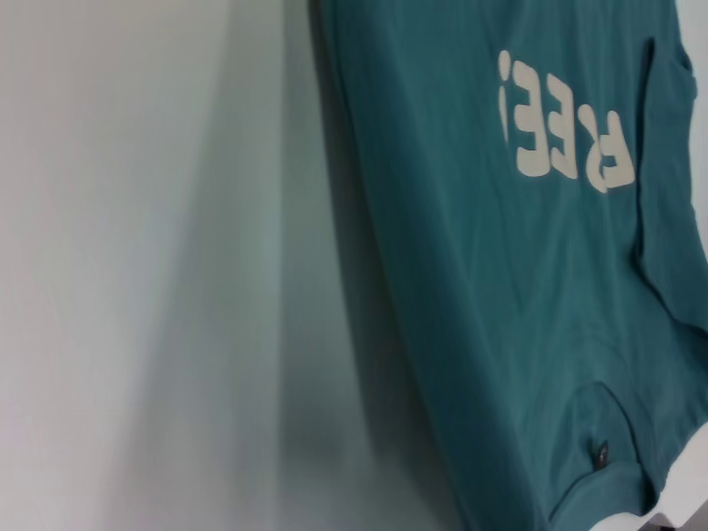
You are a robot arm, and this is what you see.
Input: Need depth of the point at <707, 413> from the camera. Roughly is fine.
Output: 0.56 metres
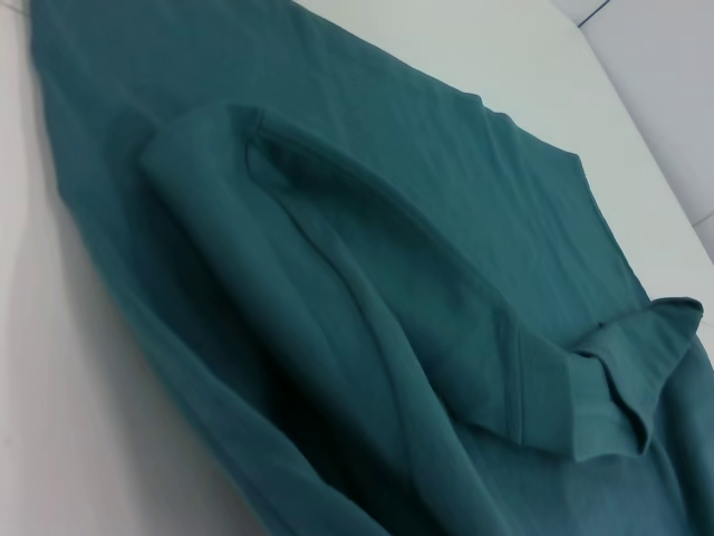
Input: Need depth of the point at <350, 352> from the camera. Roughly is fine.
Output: 0.25 metres
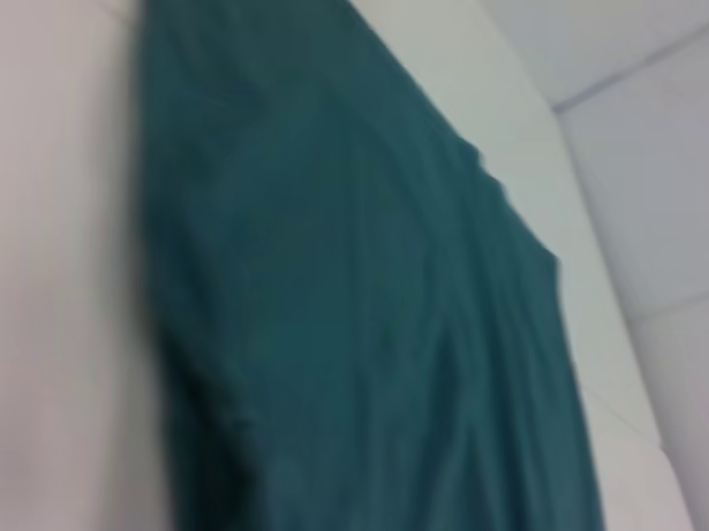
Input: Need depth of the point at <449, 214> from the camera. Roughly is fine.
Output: 0.54 metres
